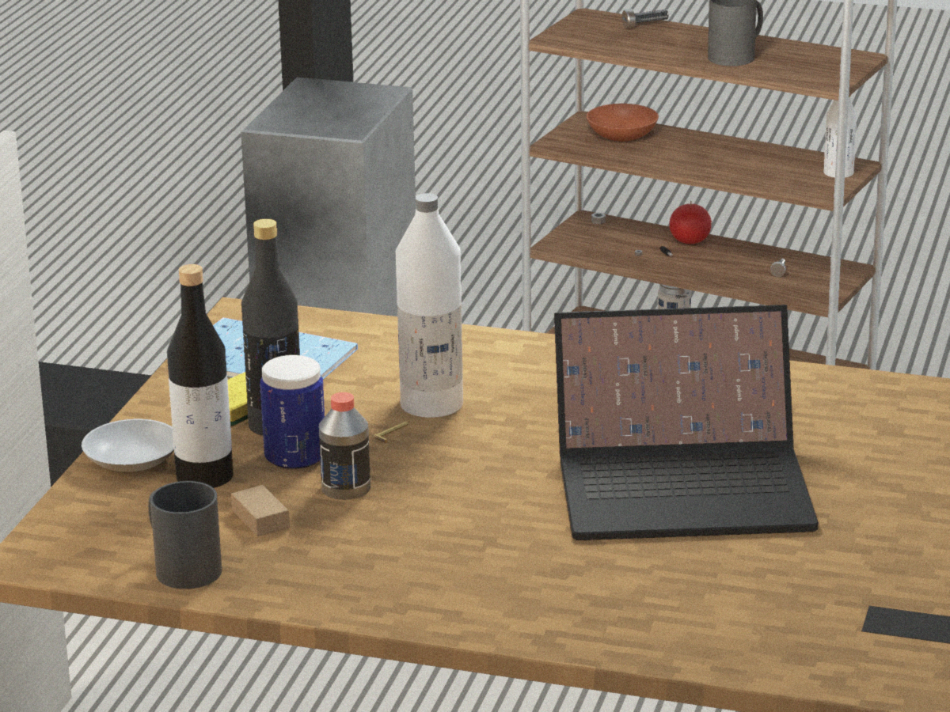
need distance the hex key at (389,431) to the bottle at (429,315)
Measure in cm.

17 centimeters

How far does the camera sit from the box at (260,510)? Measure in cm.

331 centimeters

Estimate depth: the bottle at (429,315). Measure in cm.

352 centimeters

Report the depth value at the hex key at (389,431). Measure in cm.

355 centimeters

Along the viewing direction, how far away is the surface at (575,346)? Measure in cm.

347 centimeters

